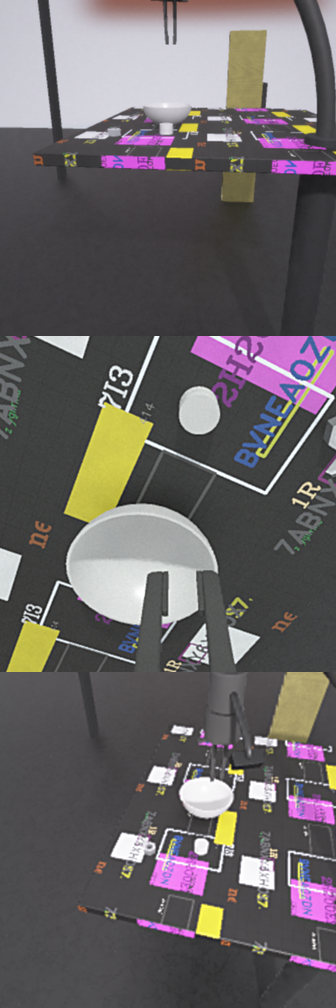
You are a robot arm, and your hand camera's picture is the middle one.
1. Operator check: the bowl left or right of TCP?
Left
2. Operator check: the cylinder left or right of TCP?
Right
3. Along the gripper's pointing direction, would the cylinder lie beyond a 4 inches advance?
Yes
